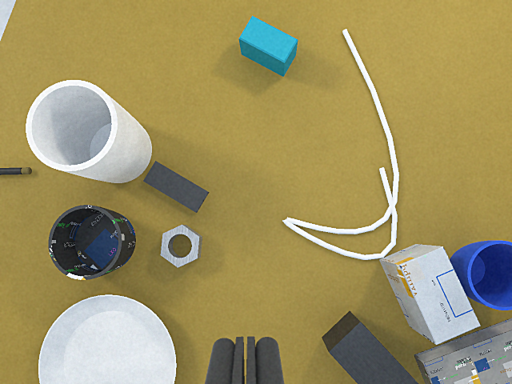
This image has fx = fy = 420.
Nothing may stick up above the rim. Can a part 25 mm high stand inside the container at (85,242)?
yes
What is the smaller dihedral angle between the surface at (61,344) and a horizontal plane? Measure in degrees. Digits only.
34
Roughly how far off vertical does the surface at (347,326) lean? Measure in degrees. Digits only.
0
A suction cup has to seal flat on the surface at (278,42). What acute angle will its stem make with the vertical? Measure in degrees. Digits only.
0
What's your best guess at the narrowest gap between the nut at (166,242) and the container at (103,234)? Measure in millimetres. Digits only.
32
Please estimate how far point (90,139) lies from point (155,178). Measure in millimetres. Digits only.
85
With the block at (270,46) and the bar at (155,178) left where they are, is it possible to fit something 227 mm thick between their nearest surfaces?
no
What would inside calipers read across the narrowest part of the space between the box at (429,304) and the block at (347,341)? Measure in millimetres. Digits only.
34
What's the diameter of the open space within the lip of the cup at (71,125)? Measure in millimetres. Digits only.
69
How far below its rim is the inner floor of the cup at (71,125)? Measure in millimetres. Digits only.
109
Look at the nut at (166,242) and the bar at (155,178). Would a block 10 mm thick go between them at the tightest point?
yes
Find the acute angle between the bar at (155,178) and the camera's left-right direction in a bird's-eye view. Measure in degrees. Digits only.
30
